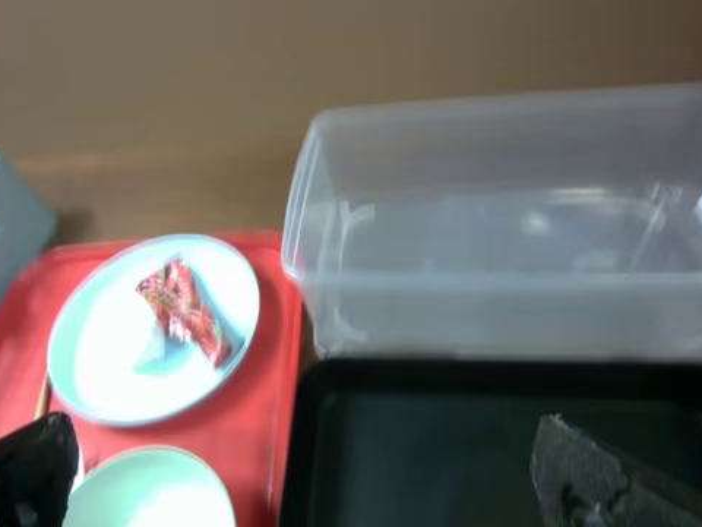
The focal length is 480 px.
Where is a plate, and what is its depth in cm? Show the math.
Location: (125, 385)
Opposite edges: (58, 394), (250, 266)
Apparent size = √((250 − 58)² + (394 − 266)²) = 231 px
Real size ≈ 18.5 cm
Depth = focal length × real size / apparent size = 480 × 18.5 / 231 = 38.4 cm
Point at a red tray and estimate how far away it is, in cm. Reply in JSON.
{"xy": [231, 429], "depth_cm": 34.8}
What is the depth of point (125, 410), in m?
0.369
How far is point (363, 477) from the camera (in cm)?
30.9
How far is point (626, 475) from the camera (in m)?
0.068
